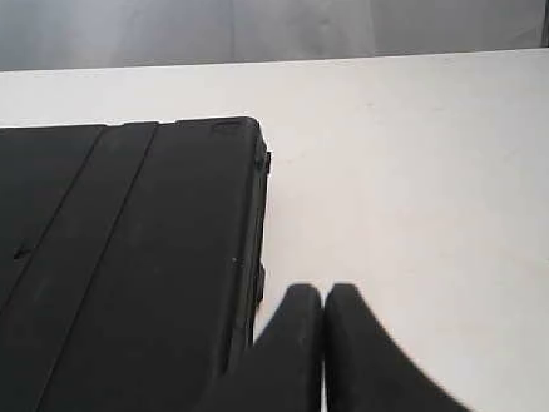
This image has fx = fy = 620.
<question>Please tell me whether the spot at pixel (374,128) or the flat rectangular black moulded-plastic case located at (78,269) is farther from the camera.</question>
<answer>The spot at pixel (374,128)</answer>
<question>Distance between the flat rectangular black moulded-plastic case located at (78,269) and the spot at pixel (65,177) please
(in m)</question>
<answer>0.10 m</answer>
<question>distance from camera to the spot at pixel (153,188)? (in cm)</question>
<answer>38 cm</answer>
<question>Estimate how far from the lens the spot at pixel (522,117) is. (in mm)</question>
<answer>537 mm</answer>
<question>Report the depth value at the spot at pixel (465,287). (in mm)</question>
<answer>373 mm</answer>
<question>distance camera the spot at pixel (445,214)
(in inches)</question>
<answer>17 in</answer>
